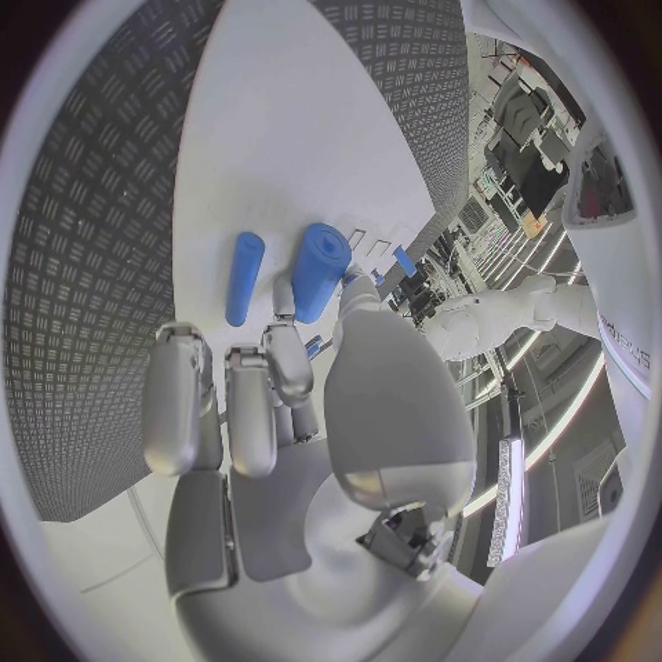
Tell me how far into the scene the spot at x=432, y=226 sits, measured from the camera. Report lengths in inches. 14.8
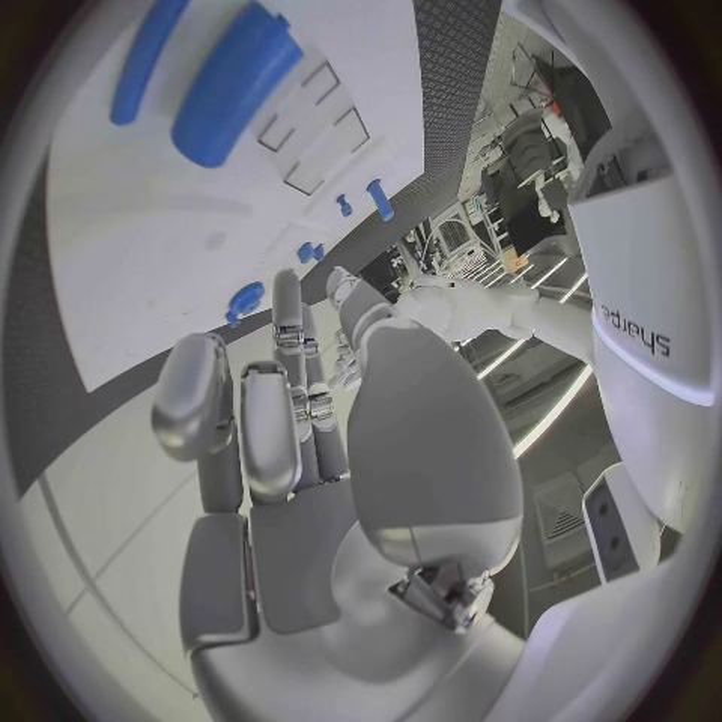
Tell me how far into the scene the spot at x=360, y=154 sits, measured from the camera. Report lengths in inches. 6.4
